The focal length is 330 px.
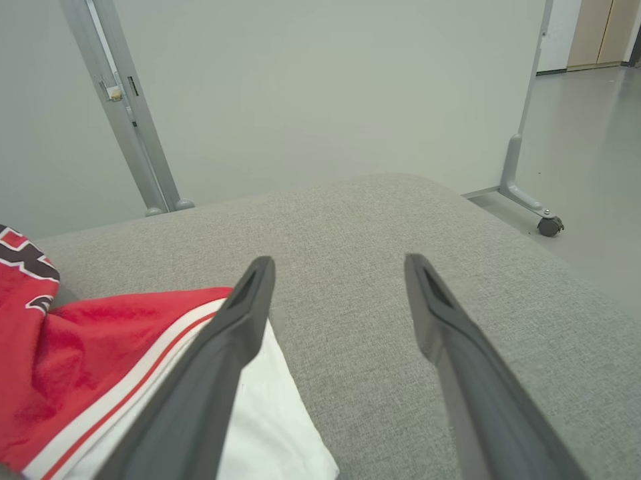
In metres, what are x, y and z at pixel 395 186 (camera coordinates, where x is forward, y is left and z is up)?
(0.444, -0.102, 0.073)

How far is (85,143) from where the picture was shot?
60.2 cm

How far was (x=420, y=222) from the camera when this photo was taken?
356 millimetres

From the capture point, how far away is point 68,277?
1.006ft

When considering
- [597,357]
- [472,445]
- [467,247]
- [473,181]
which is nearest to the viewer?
[472,445]

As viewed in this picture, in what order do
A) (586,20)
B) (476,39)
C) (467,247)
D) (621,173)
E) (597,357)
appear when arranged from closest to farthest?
(597,357), (467,247), (476,39), (621,173), (586,20)

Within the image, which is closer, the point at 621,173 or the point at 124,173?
the point at 124,173

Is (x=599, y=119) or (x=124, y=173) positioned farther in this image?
(x=599, y=119)

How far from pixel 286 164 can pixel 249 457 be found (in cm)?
64.1

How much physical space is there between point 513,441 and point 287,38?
0.699m

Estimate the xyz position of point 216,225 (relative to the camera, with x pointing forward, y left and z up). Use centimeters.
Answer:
(37.3, 11.8, 1.7)

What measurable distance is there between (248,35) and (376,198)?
416 mm

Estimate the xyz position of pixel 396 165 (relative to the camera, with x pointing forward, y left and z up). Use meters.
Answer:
(0.849, -0.199, 0.193)

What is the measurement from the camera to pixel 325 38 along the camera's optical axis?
2.069ft

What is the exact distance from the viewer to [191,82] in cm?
60.2

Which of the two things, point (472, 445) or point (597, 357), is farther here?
point (597, 357)

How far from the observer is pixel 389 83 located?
0.724m

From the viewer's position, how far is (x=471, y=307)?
24.8 cm

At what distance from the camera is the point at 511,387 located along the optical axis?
64mm

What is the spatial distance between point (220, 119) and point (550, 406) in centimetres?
66.4

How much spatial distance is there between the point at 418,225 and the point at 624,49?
435.4cm

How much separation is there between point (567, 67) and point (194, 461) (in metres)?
4.223

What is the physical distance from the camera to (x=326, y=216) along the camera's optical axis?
1.227ft
